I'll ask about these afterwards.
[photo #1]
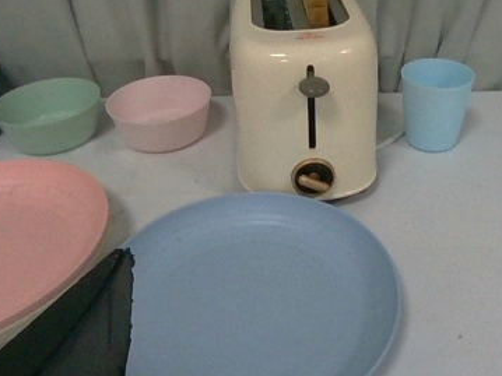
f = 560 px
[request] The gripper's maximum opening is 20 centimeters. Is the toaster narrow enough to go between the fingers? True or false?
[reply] True.
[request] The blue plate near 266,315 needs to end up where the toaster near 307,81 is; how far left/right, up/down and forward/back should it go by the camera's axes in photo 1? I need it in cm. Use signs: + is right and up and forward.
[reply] (3.1, 17.6, 3.7)
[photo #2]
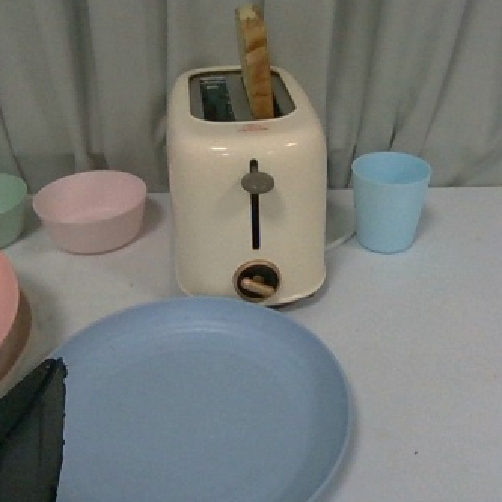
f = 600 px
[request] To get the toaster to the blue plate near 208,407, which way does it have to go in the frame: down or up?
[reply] down
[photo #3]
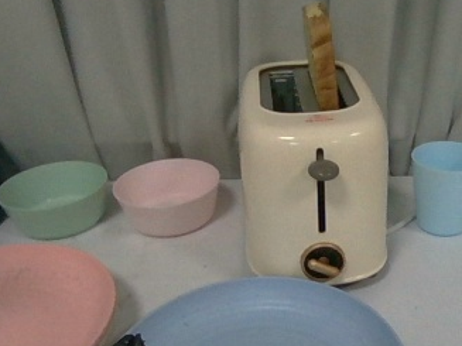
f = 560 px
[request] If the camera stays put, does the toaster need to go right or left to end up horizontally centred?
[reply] left
